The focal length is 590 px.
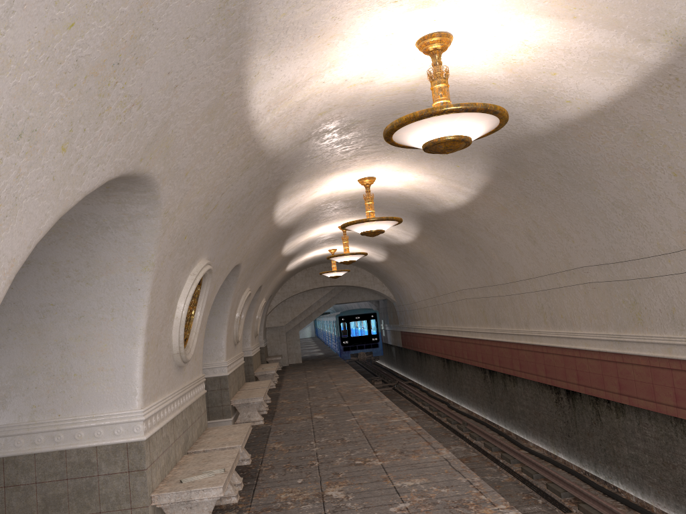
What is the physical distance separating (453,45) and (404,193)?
5.75 meters

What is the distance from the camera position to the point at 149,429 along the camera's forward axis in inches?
204

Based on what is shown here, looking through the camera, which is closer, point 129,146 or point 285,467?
point 129,146

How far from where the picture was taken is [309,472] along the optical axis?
7214 mm

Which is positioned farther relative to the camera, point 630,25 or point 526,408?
point 526,408

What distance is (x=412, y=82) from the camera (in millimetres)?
5754

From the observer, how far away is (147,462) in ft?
16.6

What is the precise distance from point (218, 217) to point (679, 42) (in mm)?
4423

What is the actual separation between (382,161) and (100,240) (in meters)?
4.93

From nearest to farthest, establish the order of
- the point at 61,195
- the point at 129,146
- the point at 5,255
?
the point at 5,255 → the point at 61,195 → the point at 129,146

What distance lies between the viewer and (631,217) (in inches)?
263

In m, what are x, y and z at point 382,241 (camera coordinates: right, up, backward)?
(1.10, 0.43, -16.41)

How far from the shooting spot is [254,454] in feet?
27.9

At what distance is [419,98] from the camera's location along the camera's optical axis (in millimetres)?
6218

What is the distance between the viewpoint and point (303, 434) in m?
9.67

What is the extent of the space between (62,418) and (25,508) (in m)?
0.77

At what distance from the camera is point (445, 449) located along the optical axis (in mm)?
7649

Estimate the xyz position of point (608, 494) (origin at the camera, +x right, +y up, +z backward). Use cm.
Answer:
(367, -329, -820)

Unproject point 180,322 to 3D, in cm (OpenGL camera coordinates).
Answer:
(-170, -69, -620)

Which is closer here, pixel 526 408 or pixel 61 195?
pixel 61 195

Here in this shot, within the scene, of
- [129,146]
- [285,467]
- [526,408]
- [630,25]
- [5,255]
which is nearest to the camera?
[5,255]

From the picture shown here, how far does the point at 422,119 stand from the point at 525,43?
4.20ft

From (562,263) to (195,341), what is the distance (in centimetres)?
539
